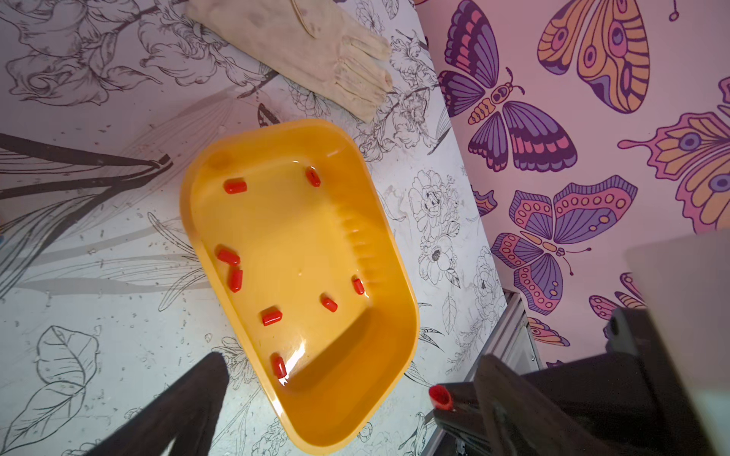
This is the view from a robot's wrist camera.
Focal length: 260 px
depth of the spot at pixel (353, 181):
27 centimeters.
the spot at pixel (276, 371) distance from lens:
24 centimeters.
the spot at pixel (556, 13) distance to camera:
38 centimeters.
estimated depth of the spot at pixel (466, 210):
49 centimeters.
